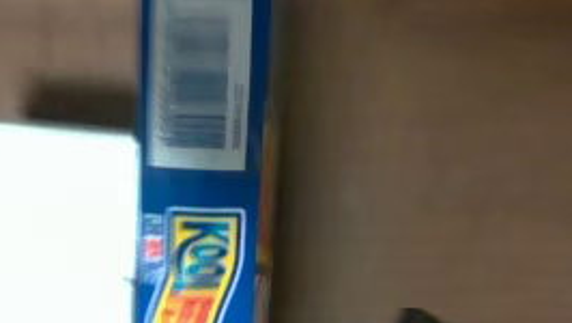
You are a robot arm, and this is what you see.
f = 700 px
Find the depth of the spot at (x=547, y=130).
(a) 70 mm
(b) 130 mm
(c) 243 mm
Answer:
(c) 243 mm
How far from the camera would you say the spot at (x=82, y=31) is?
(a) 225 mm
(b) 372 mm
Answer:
(a) 225 mm
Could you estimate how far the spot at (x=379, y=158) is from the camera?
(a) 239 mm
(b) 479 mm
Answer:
(a) 239 mm
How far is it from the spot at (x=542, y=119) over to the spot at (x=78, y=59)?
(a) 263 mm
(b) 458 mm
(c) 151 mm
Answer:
(c) 151 mm
